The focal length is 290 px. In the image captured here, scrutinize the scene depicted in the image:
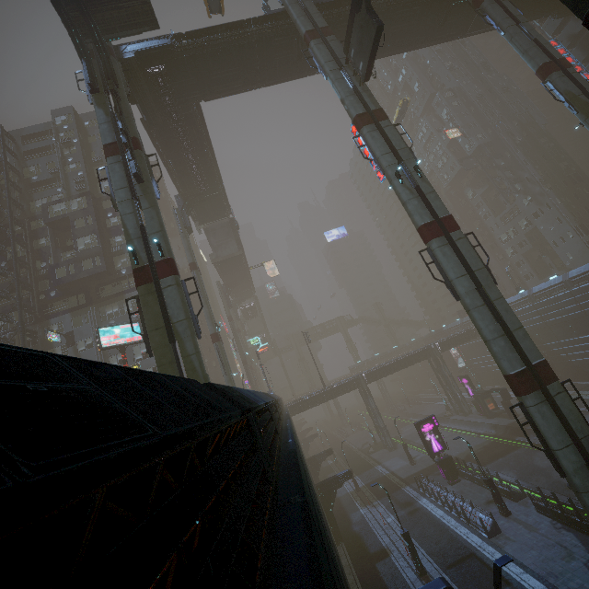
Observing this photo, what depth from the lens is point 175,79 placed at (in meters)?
25.7

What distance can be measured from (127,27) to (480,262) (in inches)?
1120

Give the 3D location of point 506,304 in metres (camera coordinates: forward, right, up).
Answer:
(15.66, 11.28, -0.51)

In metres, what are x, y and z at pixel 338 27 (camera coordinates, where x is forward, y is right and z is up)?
(26.80, 3.98, 24.33)

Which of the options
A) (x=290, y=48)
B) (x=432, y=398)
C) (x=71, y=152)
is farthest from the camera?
(x=432, y=398)

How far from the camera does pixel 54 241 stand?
37438 mm

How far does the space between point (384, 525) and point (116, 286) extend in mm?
38479

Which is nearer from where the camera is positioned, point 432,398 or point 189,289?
point 189,289

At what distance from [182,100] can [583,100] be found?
3186 centimetres

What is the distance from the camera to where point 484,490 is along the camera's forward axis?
25188mm

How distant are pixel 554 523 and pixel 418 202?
2191cm

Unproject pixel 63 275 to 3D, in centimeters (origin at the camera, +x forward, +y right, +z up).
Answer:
(3450, -2711, 221)

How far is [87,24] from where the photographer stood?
63.8ft

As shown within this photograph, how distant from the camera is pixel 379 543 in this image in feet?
78.3

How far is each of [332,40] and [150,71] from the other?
14.8 meters

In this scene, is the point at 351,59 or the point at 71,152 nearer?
the point at 351,59

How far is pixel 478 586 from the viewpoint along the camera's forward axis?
1644 centimetres

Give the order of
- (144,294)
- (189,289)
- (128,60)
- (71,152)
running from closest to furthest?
(144,294), (128,60), (71,152), (189,289)

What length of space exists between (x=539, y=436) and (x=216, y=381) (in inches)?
1994

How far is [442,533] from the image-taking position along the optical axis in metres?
22.0

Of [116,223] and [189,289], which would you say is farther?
[189,289]

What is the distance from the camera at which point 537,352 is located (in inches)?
584

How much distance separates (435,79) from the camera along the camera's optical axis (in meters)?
63.7
